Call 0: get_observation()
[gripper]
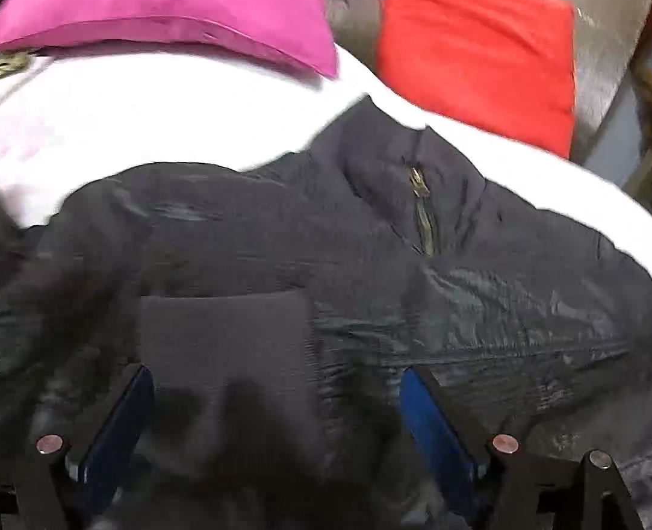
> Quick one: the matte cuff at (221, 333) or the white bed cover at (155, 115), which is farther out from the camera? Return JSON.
{"result": "white bed cover"}
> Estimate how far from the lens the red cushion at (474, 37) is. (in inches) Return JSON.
{"result_in": 19.6}
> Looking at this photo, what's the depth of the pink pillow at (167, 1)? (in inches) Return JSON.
{"result_in": 9.6}
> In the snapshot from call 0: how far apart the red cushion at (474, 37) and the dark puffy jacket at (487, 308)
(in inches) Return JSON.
{"result_in": 21.0}
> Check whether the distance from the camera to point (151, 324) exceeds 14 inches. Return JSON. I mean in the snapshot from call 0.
{"result": false}
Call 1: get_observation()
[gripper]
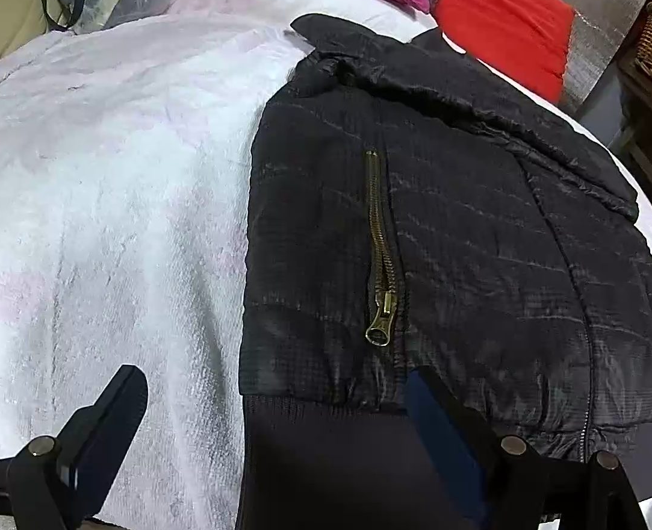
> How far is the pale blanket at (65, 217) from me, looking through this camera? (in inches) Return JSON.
{"result_in": 7.2}
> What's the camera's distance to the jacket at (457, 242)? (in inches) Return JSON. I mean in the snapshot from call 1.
{"result_in": 8.9}
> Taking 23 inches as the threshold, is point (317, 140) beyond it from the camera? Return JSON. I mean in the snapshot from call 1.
{"result": false}
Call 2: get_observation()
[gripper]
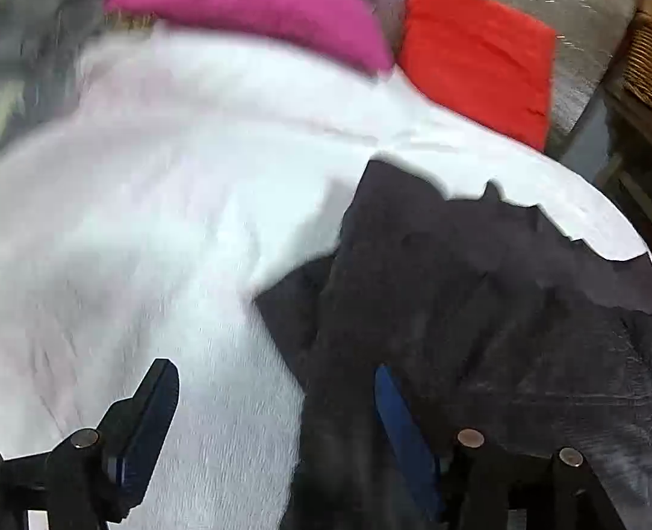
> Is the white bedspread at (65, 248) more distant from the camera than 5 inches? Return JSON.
{"result": true}
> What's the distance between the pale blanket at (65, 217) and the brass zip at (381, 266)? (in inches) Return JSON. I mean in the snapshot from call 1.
{"result_in": 7.4}
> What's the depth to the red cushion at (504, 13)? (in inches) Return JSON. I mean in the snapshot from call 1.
{"result_in": 27.3}
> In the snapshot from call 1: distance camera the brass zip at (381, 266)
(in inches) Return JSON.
{"result_in": 7.5}
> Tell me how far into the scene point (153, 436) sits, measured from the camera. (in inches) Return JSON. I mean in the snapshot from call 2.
{"result_in": 3.2}
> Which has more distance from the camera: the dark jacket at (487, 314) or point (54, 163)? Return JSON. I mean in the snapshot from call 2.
{"result": "point (54, 163)"}
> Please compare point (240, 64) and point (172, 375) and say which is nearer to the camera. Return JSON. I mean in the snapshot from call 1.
{"result": "point (172, 375)"}
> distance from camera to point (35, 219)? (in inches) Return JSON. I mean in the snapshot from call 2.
{"result_in": 9.3}
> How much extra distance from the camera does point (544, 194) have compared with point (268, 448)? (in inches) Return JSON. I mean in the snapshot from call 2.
{"result_in": 14.0}
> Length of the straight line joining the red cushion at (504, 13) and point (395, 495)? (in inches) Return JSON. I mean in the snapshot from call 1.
{"result_in": 39.9}
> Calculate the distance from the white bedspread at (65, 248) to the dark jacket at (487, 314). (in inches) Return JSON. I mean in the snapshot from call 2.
{"result_in": 11.6}
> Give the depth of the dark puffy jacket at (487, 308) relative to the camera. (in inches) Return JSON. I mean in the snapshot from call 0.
{"result_in": 7.3}
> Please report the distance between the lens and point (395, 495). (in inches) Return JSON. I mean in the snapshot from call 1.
{"result_in": 5.1}
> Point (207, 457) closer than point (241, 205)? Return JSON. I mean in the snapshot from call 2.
{"result": true}
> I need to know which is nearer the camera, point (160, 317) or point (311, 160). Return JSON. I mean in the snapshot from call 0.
{"result": "point (160, 317)"}
